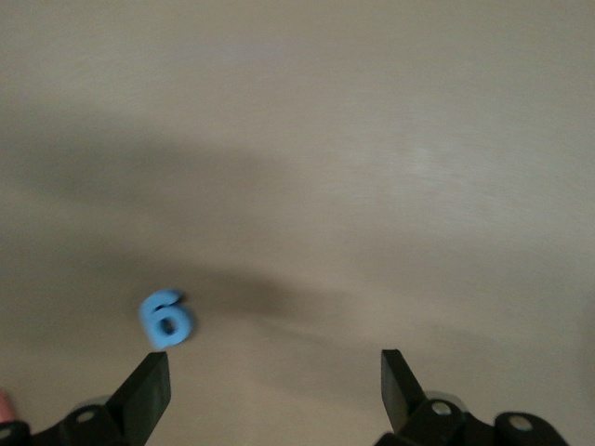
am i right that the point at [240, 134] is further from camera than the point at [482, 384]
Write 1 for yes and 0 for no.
0
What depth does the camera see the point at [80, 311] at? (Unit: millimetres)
215mm.
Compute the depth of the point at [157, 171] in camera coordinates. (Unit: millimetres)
203mm.
